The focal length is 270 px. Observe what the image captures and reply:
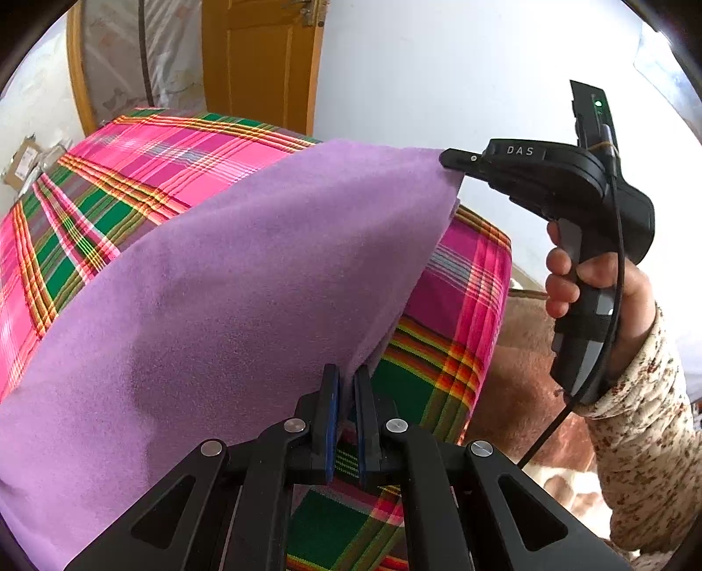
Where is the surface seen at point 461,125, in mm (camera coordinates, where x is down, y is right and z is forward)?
(-683, 432, 820)

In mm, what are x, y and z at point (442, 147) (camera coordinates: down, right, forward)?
(-640, 382, 942)

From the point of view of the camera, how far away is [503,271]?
18.4 cm

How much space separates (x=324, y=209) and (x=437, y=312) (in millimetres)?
97

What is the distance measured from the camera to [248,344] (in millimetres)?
122

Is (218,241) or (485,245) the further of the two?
(485,245)

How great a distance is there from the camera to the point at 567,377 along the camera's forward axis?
132mm

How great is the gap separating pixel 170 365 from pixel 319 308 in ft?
0.27

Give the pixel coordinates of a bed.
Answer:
(132,176)

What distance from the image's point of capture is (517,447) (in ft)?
0.93

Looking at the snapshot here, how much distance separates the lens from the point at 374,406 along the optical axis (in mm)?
88

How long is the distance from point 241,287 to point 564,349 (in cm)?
20.4

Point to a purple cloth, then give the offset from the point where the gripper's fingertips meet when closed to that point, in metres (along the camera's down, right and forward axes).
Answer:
(228, 281), offset (-0.046, -0.065, 0.006)

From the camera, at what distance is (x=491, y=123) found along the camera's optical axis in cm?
73.9

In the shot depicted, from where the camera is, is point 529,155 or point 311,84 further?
point 311,84

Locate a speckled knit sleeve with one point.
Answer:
(640, 448)

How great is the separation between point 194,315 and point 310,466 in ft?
0.33

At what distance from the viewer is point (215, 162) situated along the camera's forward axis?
8.28 inches

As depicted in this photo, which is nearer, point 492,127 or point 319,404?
point 319,404

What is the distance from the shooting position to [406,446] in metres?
0.07
